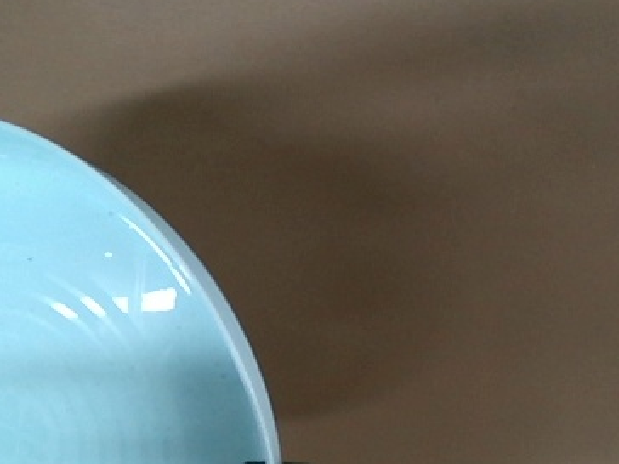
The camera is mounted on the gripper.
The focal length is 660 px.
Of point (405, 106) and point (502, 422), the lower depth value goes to point (405, 106).
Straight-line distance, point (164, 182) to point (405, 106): 12.5 centimetres.
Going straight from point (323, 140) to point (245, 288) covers 9.1 centimetres.
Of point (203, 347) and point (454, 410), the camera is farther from point (454, 410).
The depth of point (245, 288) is 35.3 centimetres.
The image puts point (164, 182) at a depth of 33.5 centimetres.
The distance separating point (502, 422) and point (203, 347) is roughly 25.6 centimetres.
